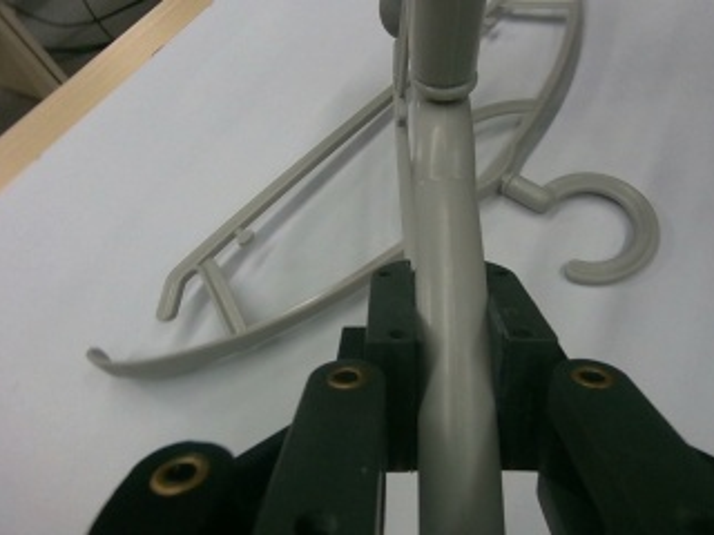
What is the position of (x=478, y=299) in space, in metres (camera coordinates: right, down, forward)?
(0.024, 0.006, 0.092)

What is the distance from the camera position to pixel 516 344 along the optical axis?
77 millimetres

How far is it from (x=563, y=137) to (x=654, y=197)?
0.210ft

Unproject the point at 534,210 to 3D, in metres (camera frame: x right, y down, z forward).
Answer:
(0.097, -0.031, 0.256)

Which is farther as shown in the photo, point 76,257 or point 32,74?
point 32,74

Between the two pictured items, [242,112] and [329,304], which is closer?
[329,304]

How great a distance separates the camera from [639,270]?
22.5 centimetres

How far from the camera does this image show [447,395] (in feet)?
0.268

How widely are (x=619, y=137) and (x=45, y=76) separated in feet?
5.637

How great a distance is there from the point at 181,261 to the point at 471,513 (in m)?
0.229

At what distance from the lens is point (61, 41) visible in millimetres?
1752

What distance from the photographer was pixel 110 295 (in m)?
0.292

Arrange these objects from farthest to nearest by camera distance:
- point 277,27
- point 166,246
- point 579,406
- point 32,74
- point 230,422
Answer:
point 32,74
point 277,27
point 166,246
point 230,422
point 579,406

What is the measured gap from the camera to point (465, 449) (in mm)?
77

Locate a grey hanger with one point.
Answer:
[445, 201]

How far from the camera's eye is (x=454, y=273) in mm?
94

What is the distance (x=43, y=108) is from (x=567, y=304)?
46.3 cm

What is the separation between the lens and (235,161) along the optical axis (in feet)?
1.080
